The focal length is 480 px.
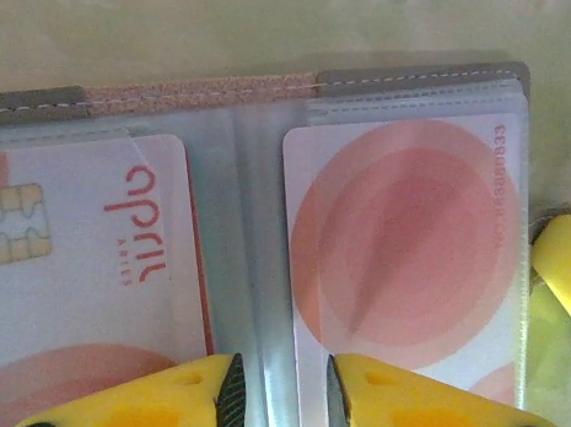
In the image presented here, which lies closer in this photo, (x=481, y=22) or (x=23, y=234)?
(x=23, y=234)

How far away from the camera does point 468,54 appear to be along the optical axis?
0.376 ft

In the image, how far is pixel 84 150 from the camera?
3.11 inches

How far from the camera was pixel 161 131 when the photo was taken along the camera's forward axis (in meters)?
0.088

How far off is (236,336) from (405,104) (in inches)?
2.25

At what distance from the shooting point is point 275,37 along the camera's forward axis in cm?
9.5

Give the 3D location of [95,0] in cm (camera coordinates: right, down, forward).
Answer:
(-3.3, -3.7, 8.1)

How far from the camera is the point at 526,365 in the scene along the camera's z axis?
140 mm

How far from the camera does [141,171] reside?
0.082 metres

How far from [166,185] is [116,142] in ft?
0.036

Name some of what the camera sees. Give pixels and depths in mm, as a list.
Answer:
- flat grey wallet (416, 79): 106 mm

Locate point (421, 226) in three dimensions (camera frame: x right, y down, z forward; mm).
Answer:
(29, 3, 103)

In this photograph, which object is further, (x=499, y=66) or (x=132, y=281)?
(x=499, y=66)

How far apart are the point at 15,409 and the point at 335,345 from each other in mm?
60

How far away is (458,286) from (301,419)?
0.045m

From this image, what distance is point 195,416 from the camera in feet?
0.218

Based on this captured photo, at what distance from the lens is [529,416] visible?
0.219 feet

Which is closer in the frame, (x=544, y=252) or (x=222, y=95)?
(x=222, y=95)
